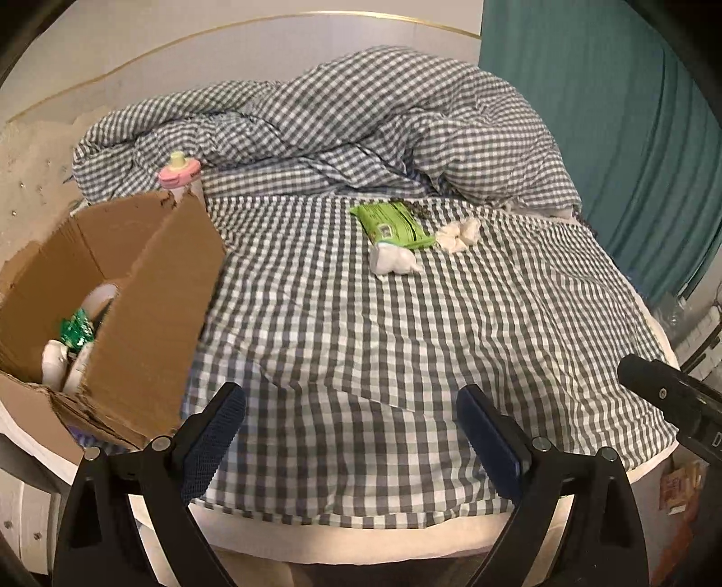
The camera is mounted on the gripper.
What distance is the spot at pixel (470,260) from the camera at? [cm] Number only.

42.3

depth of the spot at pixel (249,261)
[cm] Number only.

39.4

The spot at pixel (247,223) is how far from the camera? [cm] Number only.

47.7

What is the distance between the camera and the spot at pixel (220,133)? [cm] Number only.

43.9

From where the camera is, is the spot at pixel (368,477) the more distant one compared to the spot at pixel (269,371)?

no

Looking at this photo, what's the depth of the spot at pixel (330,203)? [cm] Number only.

52.4

